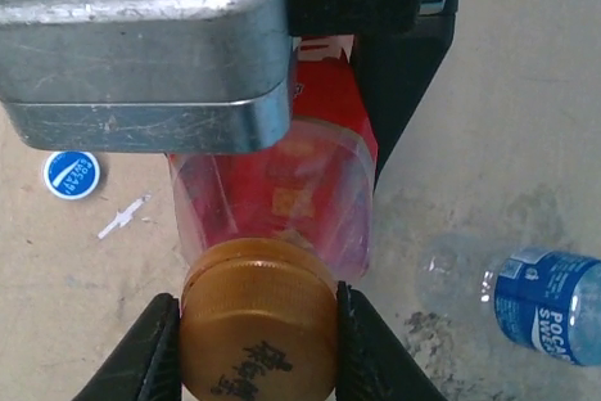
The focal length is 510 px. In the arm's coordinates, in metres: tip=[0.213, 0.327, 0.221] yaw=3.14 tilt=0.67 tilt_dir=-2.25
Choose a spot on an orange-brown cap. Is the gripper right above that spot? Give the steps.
Orange-brown cap: at (258, 316)
Where the gripper would land: (259, 317)
Offset right in the image ~ -0.007 m
Offset up in the image ~ 0.005 m
Image right, in the arm's axes = (cos(yaw), sin(yaw)) = (cos(3.14), sin(3.14)) = (-1.000, 0.002)
Image up, in the arm's axes = (-sin(yaw), cos(yaw)) = (-0.002, -1.000)
Move = offset right * image right + offset up * image up = -0.007 * (-1.000, 0.002) + 0.005 * (-0.002, -1.000) = (0.007, -0.005) m
New position = tip + move = (0.213, 0.327) + (0.007, -0.005) = (0.220, 0.322) m
Distance to move = sqrt(0.007**2 + (-0.005)**2) = 0.009 m
Lined up (within 0.02 m)? 0.009 < 0.02, so yes
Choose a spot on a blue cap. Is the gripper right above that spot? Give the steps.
Blue cap: at (69, 171)
Where the gripper would land: (259, 317)
Offset right in the image ~ -0.016 m
Offset up in the image ~ 0.024 m
Image right, in the arm's axes = (cos(yaw), sin(yaw)) = (cos(3.14), sin(3.14)) = (-1.000, 0.002)
Image up, in the arm's axes = (-sin(yaw), cos(yaw)) = (-0.002, -1.000)
Move = offset right * image right + offset up * image up = -0.016 * (-1.000, 0.002) + 0.024 * (-0.002, -1.000) = (0.016, -0.024) m
New position = tip + move = (0.213, 0.327) + (0.016, -0.024) = (0.229, 0.303) m
Distance to move = sqrt(0.016**2 + (-0.024)**2) = 0.029 m
Lined up (within 0.02 m)? 0.029 >= 0.02, so no
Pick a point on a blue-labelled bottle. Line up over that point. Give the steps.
Blue-labelled bottle: at (561, 303)
Where the gripper would land: (259, 317)
Offset right in the image ~ 0.234 m
Offset up in the image ~ -0.055 m, ignoring height (the point only appears above the landing spot because of the viewpoint)
Image right, in the arm's axes = (cos(yaw), sin(yaw)) = (cos(3.14), sin(3.14)) = (-1.000, 0.002)
Image up, in the arm's axes = (-sin(yaw), cos(yaw)) = (-0.002, -1.000)
Move = offset right * image right + offset up * image up = 0.234 * (-1.000, 0.002) + (-0.055) * (-0.002, -1.000) = (-0.234, 0.055) m
New position = tip + move = (0.213, 0.327) + (-0.234, 0.055) = (-0.021, 0.382) m
Distance to move = sqrt((-0.234)**2 + 0.055**2) = 0.240 m
Lined up before the move (within 0.02 m)? 0.240 >= 0.02, so no
